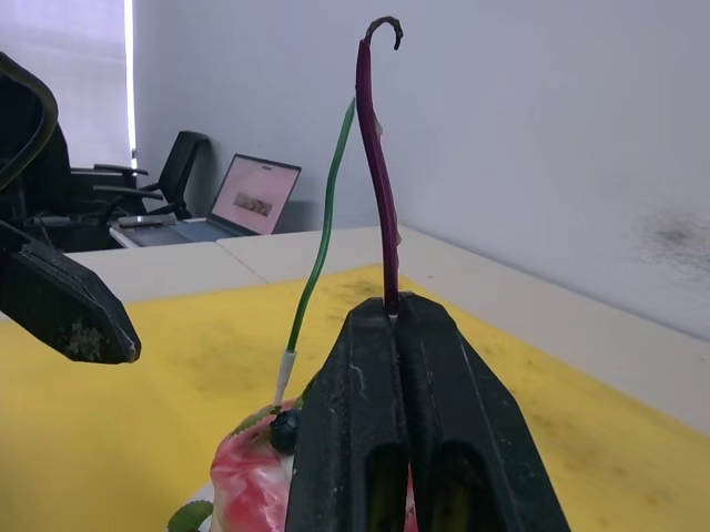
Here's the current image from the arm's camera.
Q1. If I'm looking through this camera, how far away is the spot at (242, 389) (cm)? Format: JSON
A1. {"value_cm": 28.8}

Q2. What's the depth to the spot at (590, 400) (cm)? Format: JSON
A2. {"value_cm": 33.1}

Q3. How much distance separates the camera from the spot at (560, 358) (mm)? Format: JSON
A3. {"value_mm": 422}

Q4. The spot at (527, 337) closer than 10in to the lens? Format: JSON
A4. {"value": false}

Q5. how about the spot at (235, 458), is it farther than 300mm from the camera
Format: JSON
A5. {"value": false}

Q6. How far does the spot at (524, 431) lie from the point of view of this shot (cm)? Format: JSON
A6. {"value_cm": 6.2}

